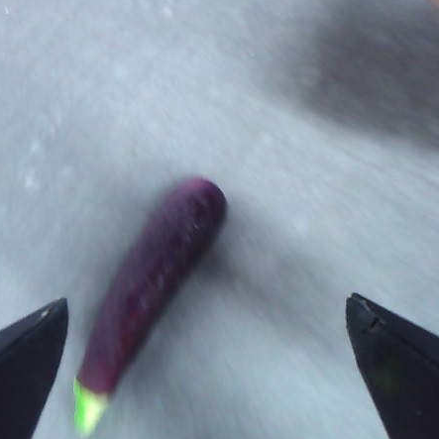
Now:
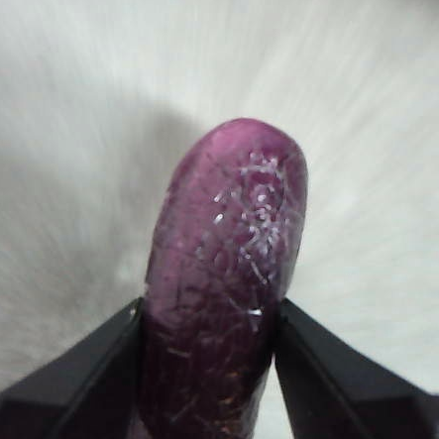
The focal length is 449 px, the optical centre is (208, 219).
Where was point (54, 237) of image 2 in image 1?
[125, 238]
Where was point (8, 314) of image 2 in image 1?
[95, 280]
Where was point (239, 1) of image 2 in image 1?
[243, 107]
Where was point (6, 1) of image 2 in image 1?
[120, 114]
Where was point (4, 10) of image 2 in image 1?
[118, 118]
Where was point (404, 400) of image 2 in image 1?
on the gripper
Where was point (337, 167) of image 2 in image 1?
[296, 201]
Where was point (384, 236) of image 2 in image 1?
[324, 246]
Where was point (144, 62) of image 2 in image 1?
[186, 142]
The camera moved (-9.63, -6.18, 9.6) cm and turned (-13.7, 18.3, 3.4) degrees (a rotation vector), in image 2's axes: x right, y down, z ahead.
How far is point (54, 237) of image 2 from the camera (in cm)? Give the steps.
In image 1: (125, 238)
Lens distortion: small
Without the rotation = (125, 238) rotated by (13.7, -18.3, -3.4) degrees = (-44, 135)
Shift in y = 135 - 237 = -102 px
Pixels from centre = 135 - 219 = -84 px
Depth = (focal length · move down - pixels from centre · move ahead) / shift = (449 · (-6.18) - (-84) · 9.6) / (-102) = (-2774.82 - (-806.4)) / (-102) = -1968.42 / (-102) = 19.3 cm
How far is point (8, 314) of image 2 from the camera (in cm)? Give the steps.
In image 1: (95, 280)
Lens distortion: small
Without the rotation = (95, 280) rotated by (13.7, -18.3, -3.4) degrees = (-75, 184)
Shift in y = 184 - 314 = -130 px
Pixels from centre = 184 - 219 = -35 px
Depth = (focal length · move down - pixels from centre · move ahead) / shift = (449 · (-6.18) - (-35) · 9.6) / (-130) = (-2774.82 - (-336)) / (-130) = -2438.82 / (-130) = 18.8 cm
